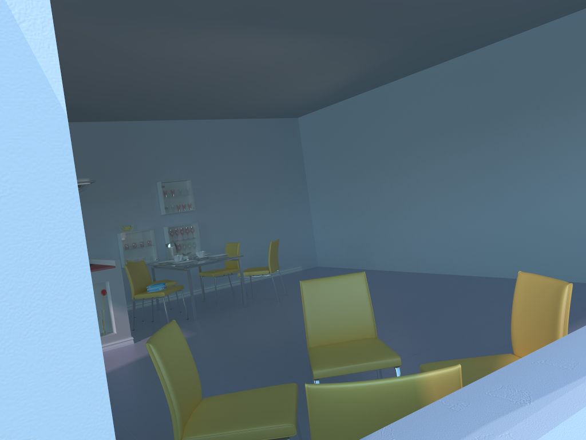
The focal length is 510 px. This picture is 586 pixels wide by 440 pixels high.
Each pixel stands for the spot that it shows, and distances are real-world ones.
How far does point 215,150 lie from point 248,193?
0.84 metres

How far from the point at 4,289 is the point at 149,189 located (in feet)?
22.4

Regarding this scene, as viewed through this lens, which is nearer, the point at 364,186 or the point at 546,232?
the point at 546,232

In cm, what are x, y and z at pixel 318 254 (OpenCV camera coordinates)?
(42, 58, 845)

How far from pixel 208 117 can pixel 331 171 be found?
6.62 ft

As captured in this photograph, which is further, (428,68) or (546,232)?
(428,68)

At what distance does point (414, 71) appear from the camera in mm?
6242

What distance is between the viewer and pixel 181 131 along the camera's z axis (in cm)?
725

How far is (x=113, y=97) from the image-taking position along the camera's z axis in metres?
5.51

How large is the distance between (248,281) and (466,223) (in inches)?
134

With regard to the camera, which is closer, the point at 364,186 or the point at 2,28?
the point at 2,28

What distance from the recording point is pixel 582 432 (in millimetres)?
800

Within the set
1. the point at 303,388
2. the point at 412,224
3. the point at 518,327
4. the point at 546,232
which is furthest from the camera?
the point at 412,224

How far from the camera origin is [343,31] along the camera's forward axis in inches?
172

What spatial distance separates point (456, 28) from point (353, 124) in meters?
2.67

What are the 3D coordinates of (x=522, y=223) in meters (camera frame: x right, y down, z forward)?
(2.35, 0.04, 5.19)

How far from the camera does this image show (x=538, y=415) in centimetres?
80

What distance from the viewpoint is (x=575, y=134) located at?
15.4ft

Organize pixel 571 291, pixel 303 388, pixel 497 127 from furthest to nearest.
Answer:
pixel 497 127 > pixel 303 388 > pixel 571 291

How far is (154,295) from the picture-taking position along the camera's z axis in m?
5.24

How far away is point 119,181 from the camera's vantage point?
22.1 ft

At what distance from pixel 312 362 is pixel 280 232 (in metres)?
5.86

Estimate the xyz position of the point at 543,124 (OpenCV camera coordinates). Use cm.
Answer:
(245, -94, 496)
